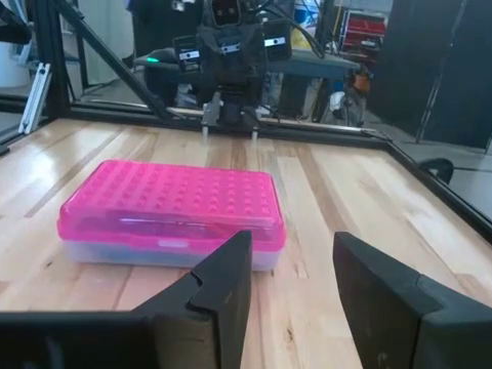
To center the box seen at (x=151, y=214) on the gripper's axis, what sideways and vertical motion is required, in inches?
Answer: Left: 4in, down: 3in
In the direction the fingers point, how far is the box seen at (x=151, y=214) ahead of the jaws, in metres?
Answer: Around 0.18m
